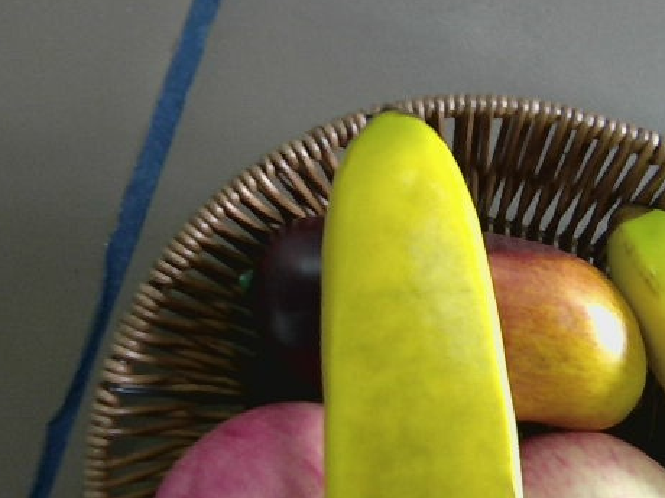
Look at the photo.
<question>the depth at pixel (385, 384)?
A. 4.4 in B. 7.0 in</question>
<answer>A. 4.4 in</answer>
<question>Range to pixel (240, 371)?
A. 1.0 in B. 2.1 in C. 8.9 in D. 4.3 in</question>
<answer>C. 8.9 in</answer>
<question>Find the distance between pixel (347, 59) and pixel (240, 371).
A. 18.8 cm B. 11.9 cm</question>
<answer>B. 11.9 cm</answer>
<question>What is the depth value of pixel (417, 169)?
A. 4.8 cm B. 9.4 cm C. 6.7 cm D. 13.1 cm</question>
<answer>D. 13.1 cm</answer>
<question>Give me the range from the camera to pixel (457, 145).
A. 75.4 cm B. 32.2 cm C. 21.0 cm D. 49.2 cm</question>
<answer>C. 21.0 cm</answer>
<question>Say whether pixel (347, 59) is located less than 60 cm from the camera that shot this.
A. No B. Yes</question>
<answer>B. Yes</answer>
